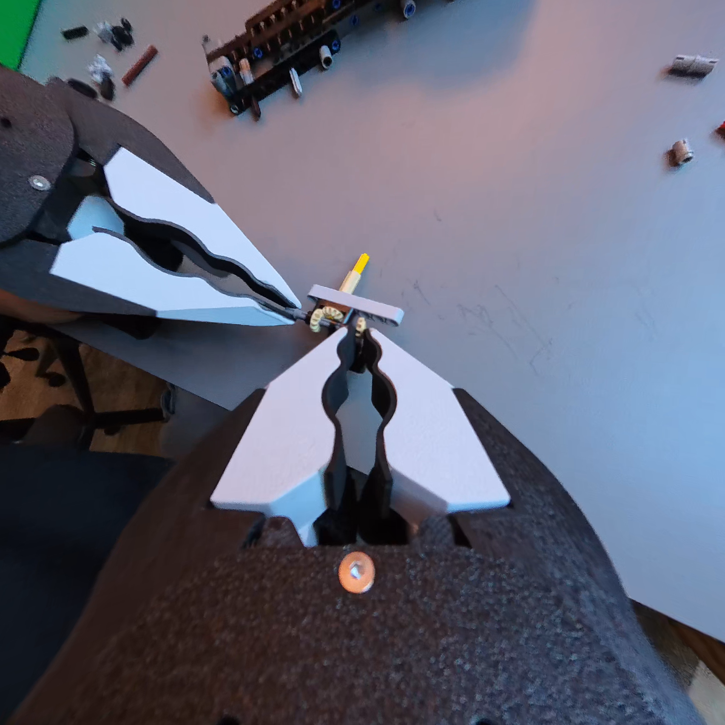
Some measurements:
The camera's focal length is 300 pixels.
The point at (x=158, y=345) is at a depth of 8.9 inches.
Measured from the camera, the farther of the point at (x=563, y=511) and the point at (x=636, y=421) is the point at (x=636, y=421).
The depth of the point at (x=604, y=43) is 6.1 inches.
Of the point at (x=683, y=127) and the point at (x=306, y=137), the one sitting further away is the point at (x=306, y=137).
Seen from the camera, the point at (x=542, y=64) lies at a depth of 6.5 inches.
